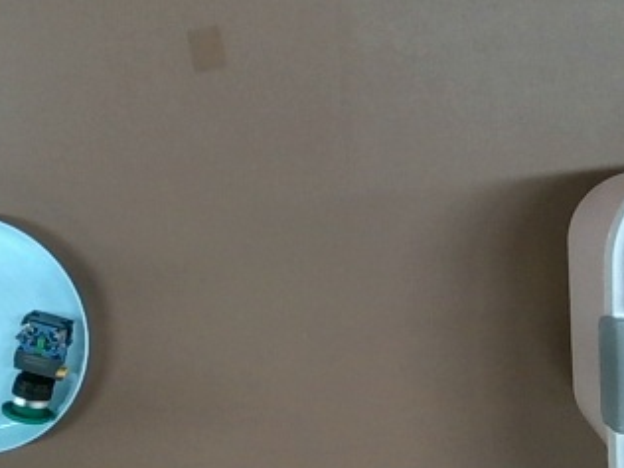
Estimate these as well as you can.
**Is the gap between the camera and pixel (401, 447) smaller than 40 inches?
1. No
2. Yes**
2

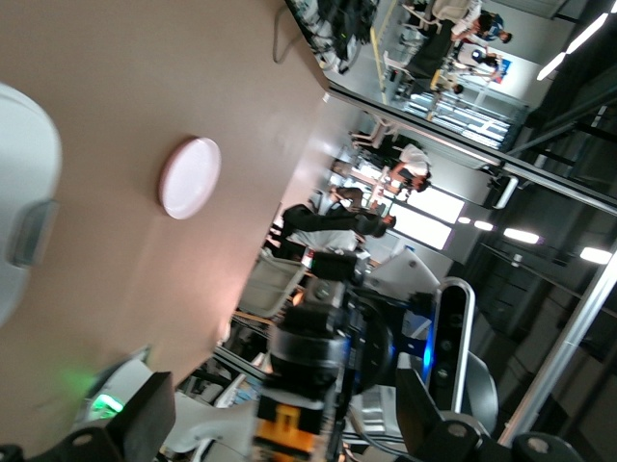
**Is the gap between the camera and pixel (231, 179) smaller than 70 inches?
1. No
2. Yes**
2

